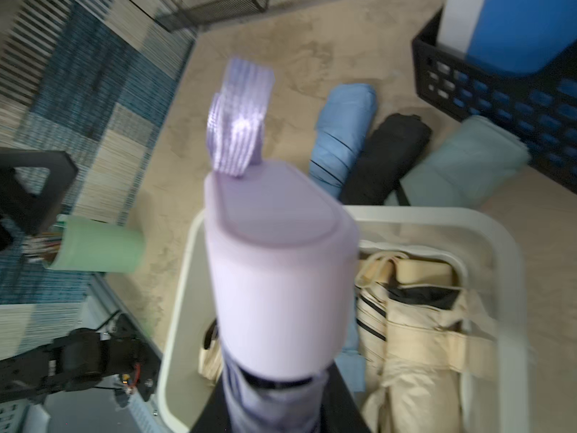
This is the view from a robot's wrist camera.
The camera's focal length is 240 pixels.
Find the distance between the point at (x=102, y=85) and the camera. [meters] 0.600
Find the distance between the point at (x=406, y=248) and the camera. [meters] 0.262
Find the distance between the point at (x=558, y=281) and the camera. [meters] 0.236
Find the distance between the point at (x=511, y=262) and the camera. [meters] 0.143
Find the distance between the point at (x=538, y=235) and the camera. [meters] 0.249
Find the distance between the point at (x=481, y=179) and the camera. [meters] 0.254
